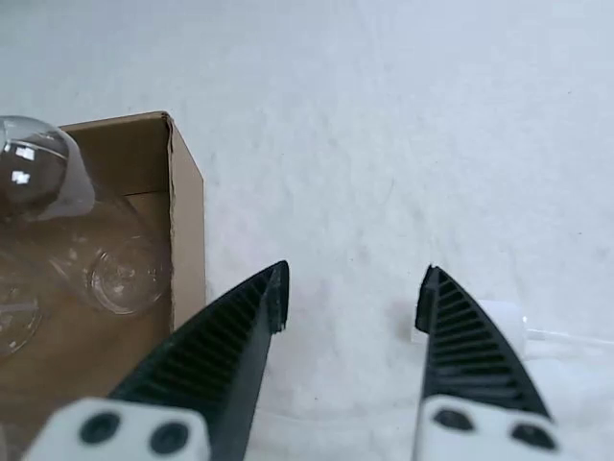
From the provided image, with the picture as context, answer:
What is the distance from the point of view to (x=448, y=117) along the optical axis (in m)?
0.245

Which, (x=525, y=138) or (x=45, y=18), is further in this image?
(x=45, y=18)

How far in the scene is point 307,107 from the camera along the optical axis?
0.255 meters

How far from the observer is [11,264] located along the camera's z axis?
213 millimetres

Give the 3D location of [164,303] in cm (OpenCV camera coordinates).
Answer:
(-7.3, 3.5, 20.6)

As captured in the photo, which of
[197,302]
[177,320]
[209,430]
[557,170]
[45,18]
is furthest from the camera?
[45,18]

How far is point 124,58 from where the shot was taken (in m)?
0.286

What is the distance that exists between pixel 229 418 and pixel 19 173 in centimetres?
9.4

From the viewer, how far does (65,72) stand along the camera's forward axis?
28.3cm

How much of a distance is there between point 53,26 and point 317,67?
196 millimetres

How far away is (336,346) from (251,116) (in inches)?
5.59

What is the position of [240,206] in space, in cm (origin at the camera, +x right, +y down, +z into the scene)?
(-4.1, -1.2, 22.5)

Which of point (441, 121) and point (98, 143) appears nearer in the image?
point (98, 143)

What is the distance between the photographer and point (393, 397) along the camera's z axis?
0.585 ft

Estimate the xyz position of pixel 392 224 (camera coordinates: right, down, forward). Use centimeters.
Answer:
(3.7, -0.3, 21.5)

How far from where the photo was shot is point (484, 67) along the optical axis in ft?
0.857

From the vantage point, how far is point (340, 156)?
237 millimetres

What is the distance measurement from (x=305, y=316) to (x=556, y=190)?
14.1 cm

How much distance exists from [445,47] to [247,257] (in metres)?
0.181

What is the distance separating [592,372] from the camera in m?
0.177

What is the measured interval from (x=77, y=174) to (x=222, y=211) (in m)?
0.094

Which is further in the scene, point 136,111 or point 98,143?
point 136,111

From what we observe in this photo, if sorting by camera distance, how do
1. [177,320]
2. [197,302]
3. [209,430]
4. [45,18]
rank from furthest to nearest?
[45,18], [197,302], [177,320], [209,430]
